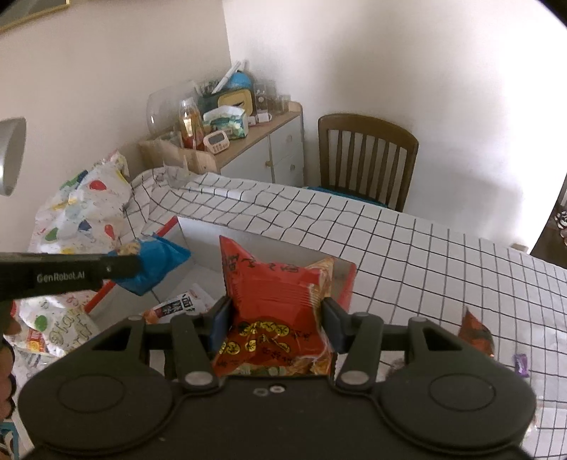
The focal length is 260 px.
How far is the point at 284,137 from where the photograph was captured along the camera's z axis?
0.969 m

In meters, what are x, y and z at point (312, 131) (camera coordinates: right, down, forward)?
(0.149, -0.490, 1.100)

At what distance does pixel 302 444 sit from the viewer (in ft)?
0.122

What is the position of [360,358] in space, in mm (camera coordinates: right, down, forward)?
(22, 32, 64)

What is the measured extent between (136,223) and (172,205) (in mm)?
97

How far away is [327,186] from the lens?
3.978 feet

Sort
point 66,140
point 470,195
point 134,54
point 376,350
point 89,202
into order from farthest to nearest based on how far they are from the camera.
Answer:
1. point 470,195
2. point 134,54
3. point 66,140
4. point 89,202
5. point 376,350

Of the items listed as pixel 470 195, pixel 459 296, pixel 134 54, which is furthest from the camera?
pixel 470 195

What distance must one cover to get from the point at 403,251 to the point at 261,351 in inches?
15.11

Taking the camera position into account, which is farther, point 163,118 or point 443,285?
point 163,118

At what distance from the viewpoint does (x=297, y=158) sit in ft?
3.680

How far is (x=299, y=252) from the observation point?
31.2cm

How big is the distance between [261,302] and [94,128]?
0.808 m

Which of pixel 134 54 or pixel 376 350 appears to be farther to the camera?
pixel 134 54

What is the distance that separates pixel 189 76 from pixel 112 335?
1073 mm

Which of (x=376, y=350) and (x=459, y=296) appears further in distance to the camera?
(x=459, y=296)

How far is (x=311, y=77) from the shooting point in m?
0.936

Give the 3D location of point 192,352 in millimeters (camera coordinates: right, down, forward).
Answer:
(-24, 31, 67)

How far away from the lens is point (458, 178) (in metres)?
0.895

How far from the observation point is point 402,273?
0.388 m

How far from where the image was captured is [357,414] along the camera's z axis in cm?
4.4

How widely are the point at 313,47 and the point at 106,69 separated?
0.766m

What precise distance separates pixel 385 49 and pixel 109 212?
1.028m
